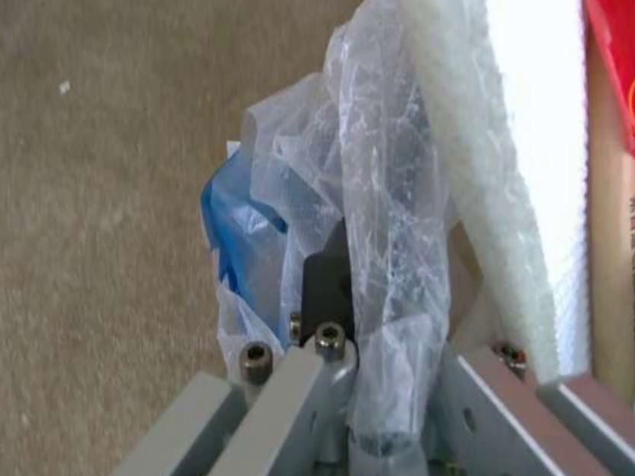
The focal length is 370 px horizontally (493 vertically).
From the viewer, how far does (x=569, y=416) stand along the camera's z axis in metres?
0.077

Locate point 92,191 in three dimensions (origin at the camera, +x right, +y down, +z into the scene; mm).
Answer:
(-262, -41, 431)

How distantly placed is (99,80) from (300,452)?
0.538m

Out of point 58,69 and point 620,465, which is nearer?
point 620,465

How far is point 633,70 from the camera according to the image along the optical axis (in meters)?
0.100

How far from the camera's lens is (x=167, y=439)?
0.070 metres

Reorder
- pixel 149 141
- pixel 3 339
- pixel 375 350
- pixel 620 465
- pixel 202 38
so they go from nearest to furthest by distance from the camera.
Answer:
pixel 620 465 → pixel 375 350 → pixel 3 339 → pixel 149 141 → pixel 202 38

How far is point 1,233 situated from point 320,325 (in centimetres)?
45.2

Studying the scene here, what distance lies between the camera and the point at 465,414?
8.8 cm

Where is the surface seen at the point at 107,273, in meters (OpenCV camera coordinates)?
(-0.228, 0.029, 0.401)

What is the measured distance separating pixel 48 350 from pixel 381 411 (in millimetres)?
392

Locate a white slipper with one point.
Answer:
(504,164)

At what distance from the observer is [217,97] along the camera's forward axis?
523mm

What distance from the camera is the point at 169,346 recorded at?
0.389 m

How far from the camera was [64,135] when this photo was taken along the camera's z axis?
45.1 centimetres

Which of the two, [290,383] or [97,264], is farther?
[97,264]

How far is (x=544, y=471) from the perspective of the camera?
0.064 meters

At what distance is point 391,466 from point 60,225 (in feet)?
1.448

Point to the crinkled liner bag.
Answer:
(368, 202)
